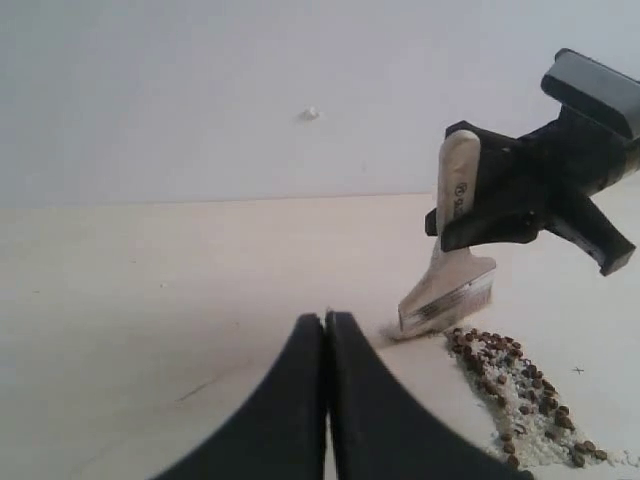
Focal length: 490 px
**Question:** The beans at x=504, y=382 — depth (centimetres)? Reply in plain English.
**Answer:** Estimated at 40.9 cm.

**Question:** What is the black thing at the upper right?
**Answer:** Another robot gripper.

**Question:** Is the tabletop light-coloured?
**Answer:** Yes, it is.

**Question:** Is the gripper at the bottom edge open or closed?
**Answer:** The gripper at the bottom edge looks closed.

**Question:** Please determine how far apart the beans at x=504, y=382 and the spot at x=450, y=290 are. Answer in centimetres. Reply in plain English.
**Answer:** Close to 8.6 cm.

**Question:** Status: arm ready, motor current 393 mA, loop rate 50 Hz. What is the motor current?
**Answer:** The motor current is 393 mA.

